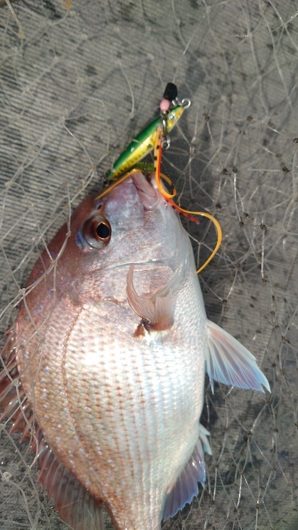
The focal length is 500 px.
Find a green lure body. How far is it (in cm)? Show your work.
Pixel: (143, 143)
Edges: (107, 179), (182, 105)
Size in pixels = sqrt((182 - 107)^2 + (179 - 105)^2) = 105 px
Physical size ≈ 7.2 cm
Depth = focal length * physical size / size in pixels = 500 * 7.2 / 105 = 34.3 cm
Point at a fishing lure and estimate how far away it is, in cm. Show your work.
Pixel: (157, 143)
Edges: (166, 86), (196, 272)
Size in pixels = sqrt((196 - 166)^2 + (272 - 86)^2) = 188 px
Physical size ≈ 12.9 cm
Depth = focal length * physical size / size in pixels = 500 * 12.9 / 188 = 34.3 cm
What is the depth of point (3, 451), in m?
0.39
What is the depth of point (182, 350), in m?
0.34
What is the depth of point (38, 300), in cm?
32.9
